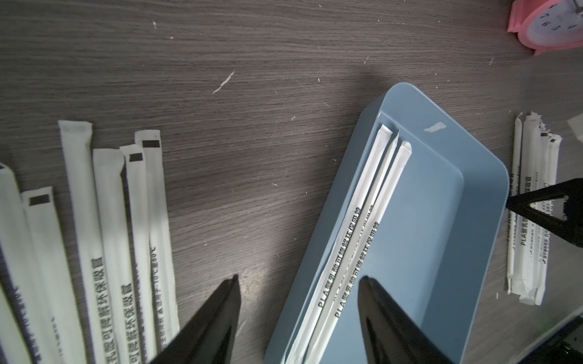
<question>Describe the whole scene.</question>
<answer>A dark wood-grain surface holds a blue-grey box with two slim white wrapped sticks in it, and more similar sticks lie to the left and right. Dark gripper fingers reach in from the bottom edge, and another black pointed tool comes in from the right. Part of a round pink object with a pale face shows in the top right corner.</answer>
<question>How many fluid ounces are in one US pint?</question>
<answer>One US pint contains 16 US fluid ounces.</answer>
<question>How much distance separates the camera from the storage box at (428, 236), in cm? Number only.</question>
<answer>23.6</answer>
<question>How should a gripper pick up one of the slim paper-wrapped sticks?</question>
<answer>Pinch gently across its narrow middle.</answer>
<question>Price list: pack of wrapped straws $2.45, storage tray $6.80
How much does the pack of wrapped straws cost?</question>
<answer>$2.45</answer>
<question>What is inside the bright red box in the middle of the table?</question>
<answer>The box is blue-grey, not bright red, and it holds two slim white wrapped sticks.</answer>
